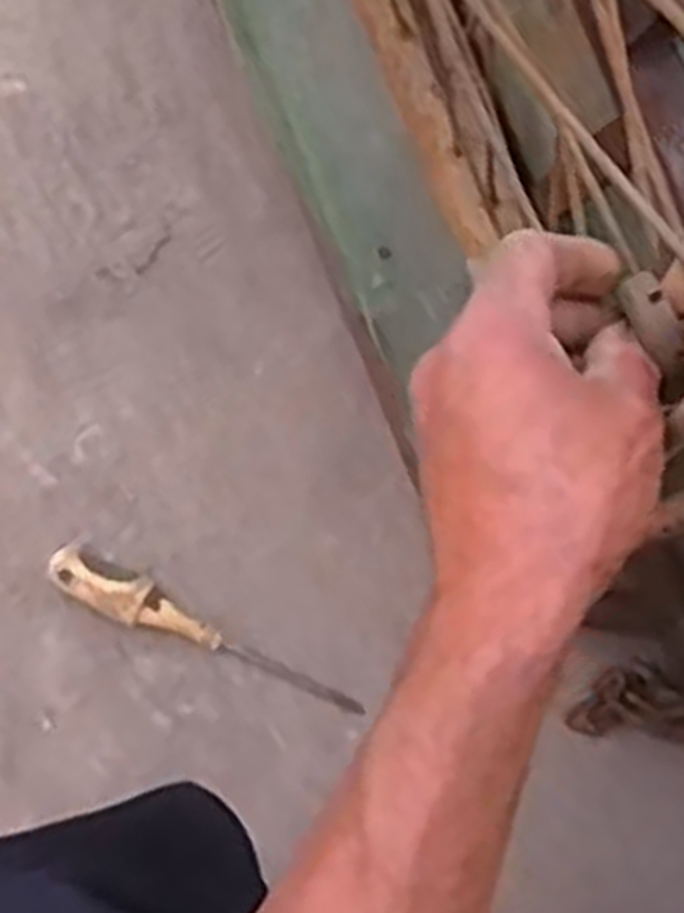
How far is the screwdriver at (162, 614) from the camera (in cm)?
84.9
